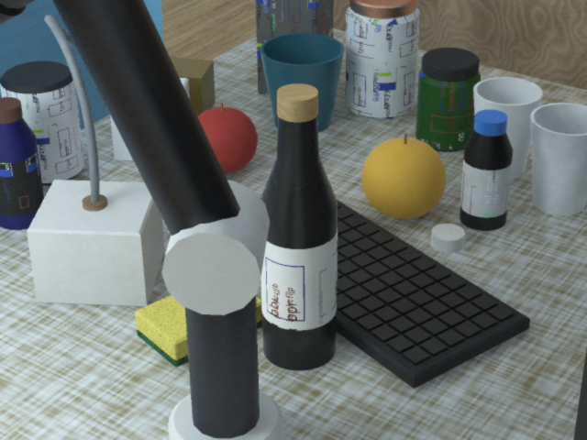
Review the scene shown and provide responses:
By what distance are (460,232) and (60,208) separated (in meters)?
0.366

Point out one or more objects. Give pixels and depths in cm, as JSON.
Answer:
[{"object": "jar", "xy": [447, 98], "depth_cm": 125.2}, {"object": "cup", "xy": [559, 158], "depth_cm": 113.4}]

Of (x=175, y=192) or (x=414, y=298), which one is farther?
(x=414, y=298)

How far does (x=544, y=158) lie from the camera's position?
3.755 ft

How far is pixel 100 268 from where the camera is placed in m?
1.026

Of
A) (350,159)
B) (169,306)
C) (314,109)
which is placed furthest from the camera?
(350,159)

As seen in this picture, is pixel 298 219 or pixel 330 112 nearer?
pixel 298 219

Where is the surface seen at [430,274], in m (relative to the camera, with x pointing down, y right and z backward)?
(0.048, 0.120, -1.054)

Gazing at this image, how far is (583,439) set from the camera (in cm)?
41.4

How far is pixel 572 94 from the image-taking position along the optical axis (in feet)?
4.635

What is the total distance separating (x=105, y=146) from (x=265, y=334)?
42.3 centimetres

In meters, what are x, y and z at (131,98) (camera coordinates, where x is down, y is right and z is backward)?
(-0.072, -0.096, -0.713)

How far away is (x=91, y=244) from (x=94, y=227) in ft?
0.046

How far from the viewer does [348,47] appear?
1336mm

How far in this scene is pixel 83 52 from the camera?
0.707 meters

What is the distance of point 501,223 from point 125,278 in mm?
367

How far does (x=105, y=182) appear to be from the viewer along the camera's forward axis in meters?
1.082

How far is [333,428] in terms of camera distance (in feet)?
2.970
